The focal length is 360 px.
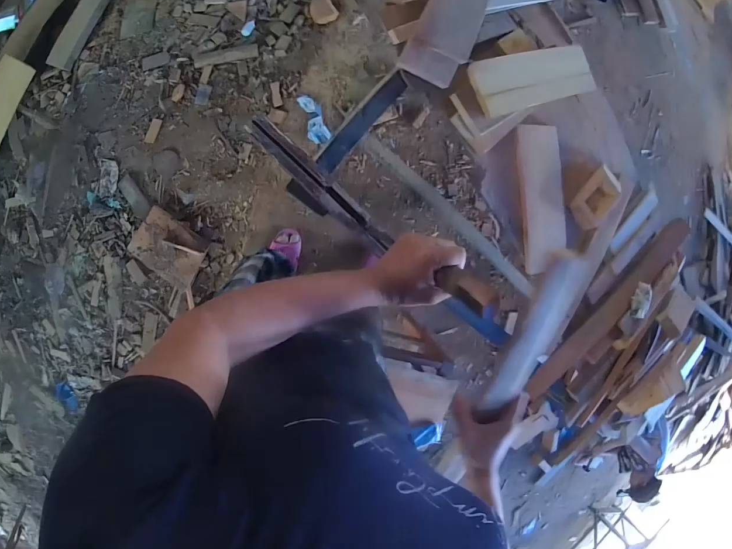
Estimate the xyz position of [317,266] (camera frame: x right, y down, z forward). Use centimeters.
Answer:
(-16.8, -2.8, 125.7)

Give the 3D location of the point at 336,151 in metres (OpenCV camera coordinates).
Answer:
(-0.047, -0.190, 0.534)

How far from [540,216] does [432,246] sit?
1.125ft

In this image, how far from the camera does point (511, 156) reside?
1.863 feet

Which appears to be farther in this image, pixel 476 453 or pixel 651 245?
pixel 651 245

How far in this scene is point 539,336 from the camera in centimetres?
34.6

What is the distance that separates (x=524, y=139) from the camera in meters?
0.563

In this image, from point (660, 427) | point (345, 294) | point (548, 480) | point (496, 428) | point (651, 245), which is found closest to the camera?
point (345, 294)

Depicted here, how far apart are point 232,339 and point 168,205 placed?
3.359 feet

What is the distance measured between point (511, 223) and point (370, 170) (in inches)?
26.99

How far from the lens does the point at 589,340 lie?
68.1 centimetres

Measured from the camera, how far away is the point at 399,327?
129.2 cm

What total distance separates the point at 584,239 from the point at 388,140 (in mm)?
756

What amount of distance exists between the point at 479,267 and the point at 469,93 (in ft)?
3.083

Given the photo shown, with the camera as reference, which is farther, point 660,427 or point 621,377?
point 660,427

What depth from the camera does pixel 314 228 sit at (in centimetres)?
119.9

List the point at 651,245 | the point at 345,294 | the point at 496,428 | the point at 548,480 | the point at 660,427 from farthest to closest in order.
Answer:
the point at 548,480, the point at 660,427, the point at 651,245, the point at 496,428, the point at 345,294

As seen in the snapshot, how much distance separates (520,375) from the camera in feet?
1.223

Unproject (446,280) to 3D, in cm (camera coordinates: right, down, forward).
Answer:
(8.7, 0.6, 38.1)

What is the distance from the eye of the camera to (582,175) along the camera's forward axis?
630 millimetres

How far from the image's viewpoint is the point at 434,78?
1.581ft

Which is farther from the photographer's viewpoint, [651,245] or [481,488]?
[651,245]

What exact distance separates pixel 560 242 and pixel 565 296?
0.362 m
